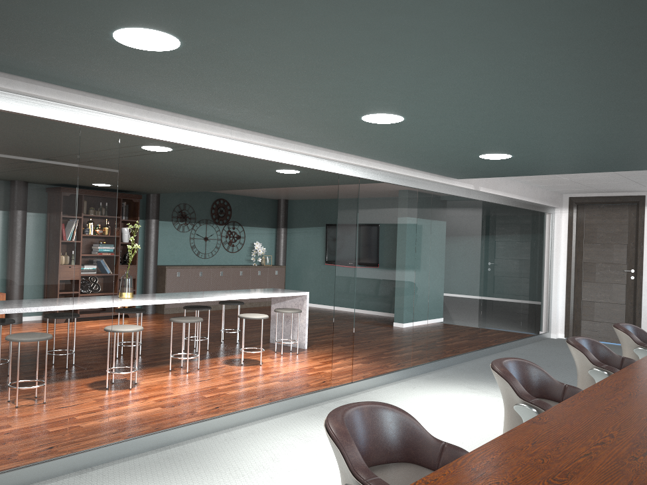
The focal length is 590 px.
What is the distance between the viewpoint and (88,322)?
326 centimetres

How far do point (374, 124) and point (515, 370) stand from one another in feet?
5.49

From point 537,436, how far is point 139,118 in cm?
268

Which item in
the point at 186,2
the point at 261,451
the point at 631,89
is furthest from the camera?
the point at 261,451

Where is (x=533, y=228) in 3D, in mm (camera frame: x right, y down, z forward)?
(2959, -197, 8298)

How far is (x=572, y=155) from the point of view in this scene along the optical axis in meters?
4.50

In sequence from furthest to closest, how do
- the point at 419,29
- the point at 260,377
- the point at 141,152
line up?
the point at 260,377 > the point at 141,152 > the point at 419,29

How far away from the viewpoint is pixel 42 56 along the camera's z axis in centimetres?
250

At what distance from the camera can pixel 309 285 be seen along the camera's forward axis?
40.1 feet

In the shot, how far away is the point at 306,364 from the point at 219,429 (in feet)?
7.75

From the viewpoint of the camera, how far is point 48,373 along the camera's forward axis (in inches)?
121

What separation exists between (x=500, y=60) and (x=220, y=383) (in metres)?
3.94

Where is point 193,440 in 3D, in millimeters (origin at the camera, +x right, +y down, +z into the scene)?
(-832, 1264, 3770)

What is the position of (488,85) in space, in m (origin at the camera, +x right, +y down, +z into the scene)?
(0.75, -0.72, 2.69)

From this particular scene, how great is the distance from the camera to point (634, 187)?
776 cm

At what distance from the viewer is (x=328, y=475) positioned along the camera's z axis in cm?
327

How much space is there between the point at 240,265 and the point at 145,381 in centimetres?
628

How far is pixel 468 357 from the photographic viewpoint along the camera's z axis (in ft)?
22.3

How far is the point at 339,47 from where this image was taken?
2.24 metres

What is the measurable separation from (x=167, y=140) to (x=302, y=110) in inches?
35.0

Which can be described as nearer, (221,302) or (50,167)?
(50,167)

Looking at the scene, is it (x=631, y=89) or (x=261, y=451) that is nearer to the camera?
(x=631, y=89)

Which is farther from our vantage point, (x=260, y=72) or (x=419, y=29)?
(x=260, y=72)
